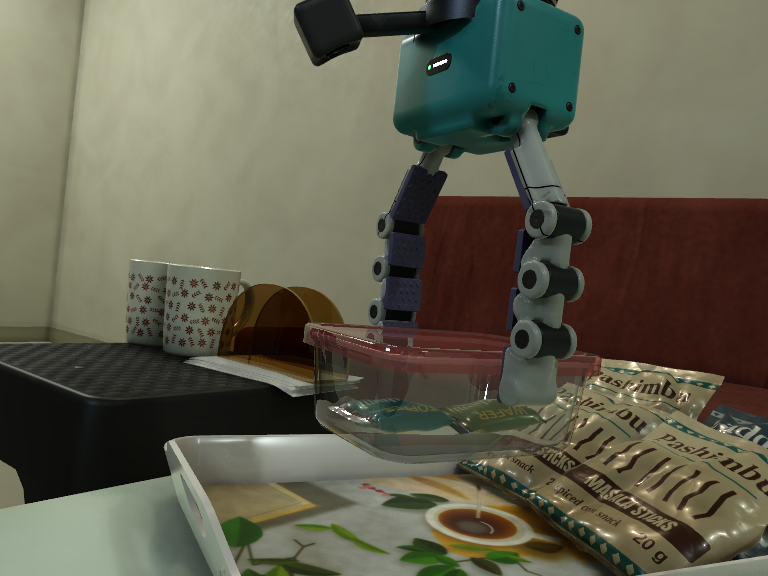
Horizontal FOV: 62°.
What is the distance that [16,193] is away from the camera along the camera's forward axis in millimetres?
3607

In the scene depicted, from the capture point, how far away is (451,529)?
0.38 meters

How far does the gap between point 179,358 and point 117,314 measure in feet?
9.65

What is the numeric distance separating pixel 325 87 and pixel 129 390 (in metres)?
2.23

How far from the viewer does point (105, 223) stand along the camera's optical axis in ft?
11.54

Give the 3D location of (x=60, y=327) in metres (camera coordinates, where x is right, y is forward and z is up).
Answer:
(-1.890, 3.754, -0.231)

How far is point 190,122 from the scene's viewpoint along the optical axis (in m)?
3.10

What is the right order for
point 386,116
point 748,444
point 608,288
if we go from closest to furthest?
point 748,444 < point 608,288 < point 386,116

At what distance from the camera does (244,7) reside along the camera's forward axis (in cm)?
290.2

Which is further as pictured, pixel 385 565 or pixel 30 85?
pixel 30 85

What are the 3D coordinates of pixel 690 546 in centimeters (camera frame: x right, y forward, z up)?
(15.5, 32.5, -13.1)

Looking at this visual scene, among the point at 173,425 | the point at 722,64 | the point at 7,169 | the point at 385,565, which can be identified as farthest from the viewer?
the point at 7,169

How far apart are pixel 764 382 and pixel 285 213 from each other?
6.083ft

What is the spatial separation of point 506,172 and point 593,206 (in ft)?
1.55

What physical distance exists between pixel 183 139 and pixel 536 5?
10.164 feet

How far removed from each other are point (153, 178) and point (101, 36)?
1063 mm

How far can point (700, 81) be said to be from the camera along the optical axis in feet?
5.64

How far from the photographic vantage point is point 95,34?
3.71m

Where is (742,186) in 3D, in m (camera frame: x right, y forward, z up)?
(0.917, 1.643, 0.260)

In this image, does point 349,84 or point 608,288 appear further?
point 349,84

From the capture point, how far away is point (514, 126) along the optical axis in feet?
0.90

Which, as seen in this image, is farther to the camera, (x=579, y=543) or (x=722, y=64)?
(x=722, y=64)

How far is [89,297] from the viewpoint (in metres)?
3.58
